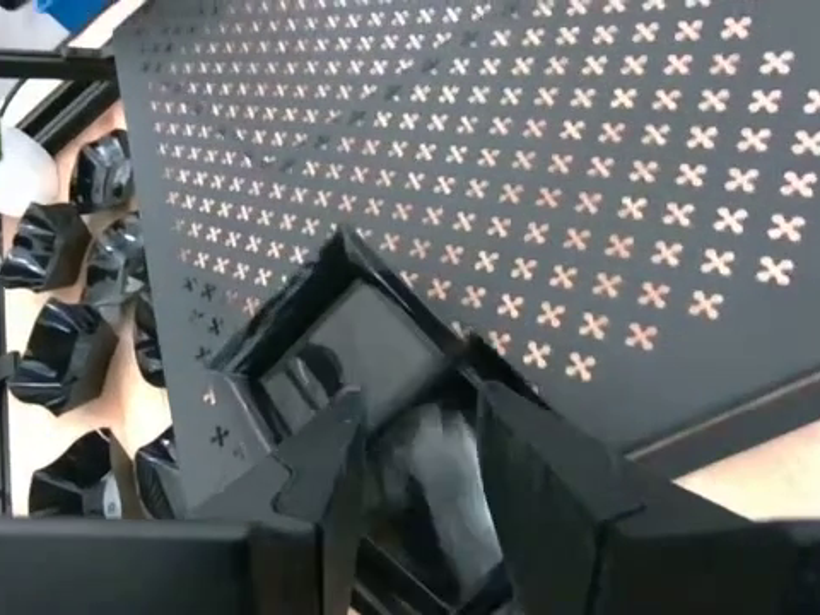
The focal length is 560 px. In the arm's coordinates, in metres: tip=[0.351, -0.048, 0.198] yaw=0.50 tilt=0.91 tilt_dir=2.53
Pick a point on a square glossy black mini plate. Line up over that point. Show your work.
Square glossy black mini plate: pixel (328, 333)
Where the gripper would land: (488, 444)
Error right in the image ~ -0.044 m
Error up in the image ~ 0.037 m
Image right, in the arm's axes = (cos(yaw), sin(yaw)) = (cos(0.50), sin(0.50)) = (0.878, 0.479)
Image up, in the arm's axes = (-sin(yaw), cos(yaw)) = (-0.479, 0.878)
Move = error right * image right + error up * image up = -0.044 * (0.878, 0.479) + 0.037 * (-0.479, 0.878) = (-0.056, 0.011) m
Target = tip + move = (0.351, -0.048) + (-0.056, 0.011) = (0.295, -0.037) m
Length of the move = sqrt((-0.056)**2 + 0.011**2) = 0.057 m
Already lined up (within 0.02 m)? 0.057 >= 0.02, so no
